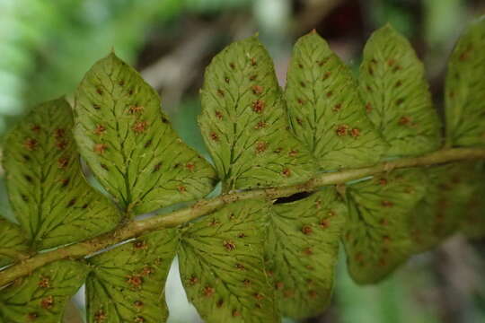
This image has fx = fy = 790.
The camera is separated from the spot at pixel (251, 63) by 74 mm.
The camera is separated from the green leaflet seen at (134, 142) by 73 mm.
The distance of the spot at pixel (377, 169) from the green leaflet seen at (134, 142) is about 26 mm.
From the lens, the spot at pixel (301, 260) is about 81 mm away.
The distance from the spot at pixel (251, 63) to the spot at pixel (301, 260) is 22 mm.
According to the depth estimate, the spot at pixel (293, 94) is 78 mm from the camera.
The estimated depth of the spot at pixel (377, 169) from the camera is 83 mm.
